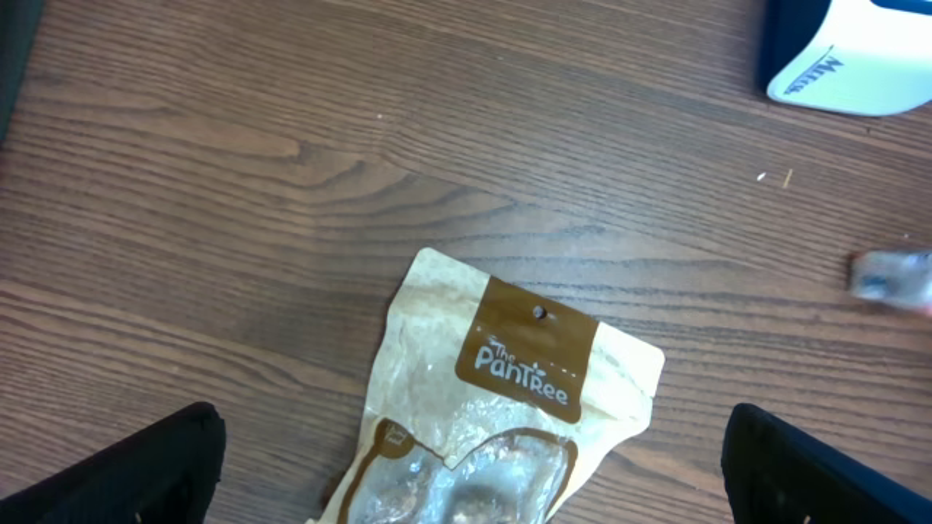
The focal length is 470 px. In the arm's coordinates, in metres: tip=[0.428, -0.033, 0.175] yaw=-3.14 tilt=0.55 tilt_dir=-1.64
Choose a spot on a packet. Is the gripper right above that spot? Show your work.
Packet: at (513, 384)
Where the gripper would land: (452, 349)
Offset right in the image ≈ 0.034 m
Offset up in the image ≈ -0.018 m
Image right, in the arm's axes = (cos(yaw), sin(yaw)) = (cos(-3.14), sin(-3.14)) = (-1.000, -0.002)
Image up, in the arm's axes = (-sin(yaw), cos(yaw)) = (0.002, -1.000)
Move = offset right × image right + offset up × image up = 0.034 × (-1.000, -0.002) + (-0.018) × (0.002, -1.000) = (-0.034, 0.018) m
Goal = tip + move = (0.428, -0.033) + (-0.034, 0.018) = (0.394, -0.015) m
Distance to move = √((-0.034)² + 0.018²) = 0.038 m
Lined up (within 0.02 m)? 0.038 ≥ 0.02, so no
